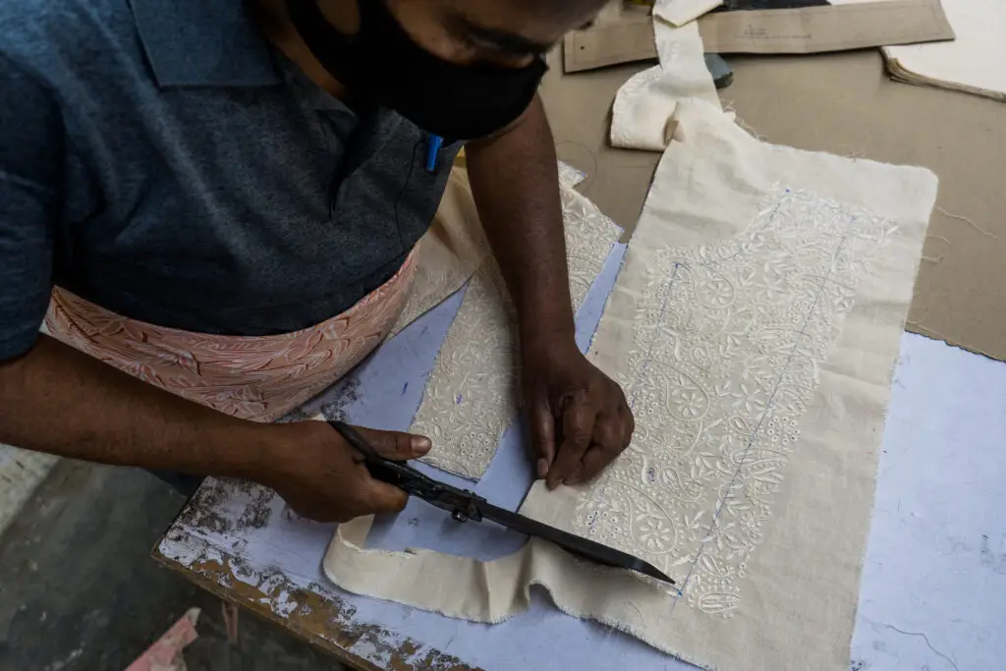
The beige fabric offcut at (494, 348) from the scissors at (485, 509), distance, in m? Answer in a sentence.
Going straight from the beige fabric offcut at (494, 348) to the scissors at (485, 509) covers 0.159 m.
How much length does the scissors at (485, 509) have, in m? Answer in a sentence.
At its longest, the scissors at (485, 509) measures roughly 0.277 m.
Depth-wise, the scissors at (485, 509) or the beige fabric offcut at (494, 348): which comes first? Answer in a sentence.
Of the beige fabric offcut at (494, 348) and the scissors at (485, 509), the one nearer the lens is the scissors.
